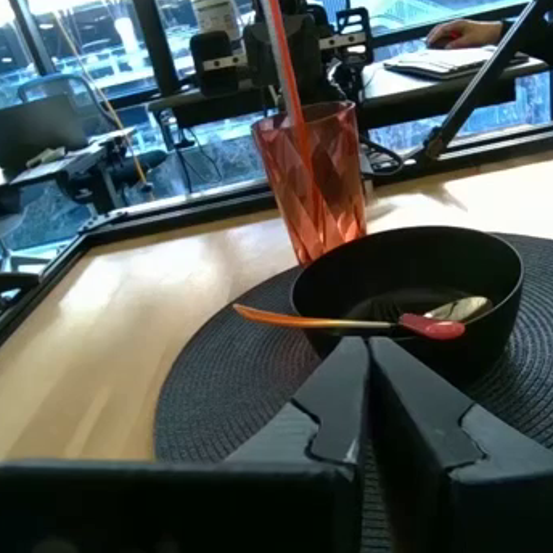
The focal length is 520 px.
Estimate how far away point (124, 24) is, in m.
3.166
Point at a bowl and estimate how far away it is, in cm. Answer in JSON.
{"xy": [397, 272], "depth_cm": 44.1}
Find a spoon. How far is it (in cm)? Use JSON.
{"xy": [439, 323], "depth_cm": 29.8}
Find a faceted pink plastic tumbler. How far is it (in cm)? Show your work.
Location: (319, 198)
Endpoints: (275, 194), (359, 167)
Span in the image = √((359 − 275)² + (194 − 167)²) = 88 px
True span ≈ 7.6 cm
Depth = focal length × true span ÷ span in the image = 520 × 7.6 ÷ 88 = 44.9 cm
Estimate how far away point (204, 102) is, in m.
1.101
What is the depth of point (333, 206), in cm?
44.5
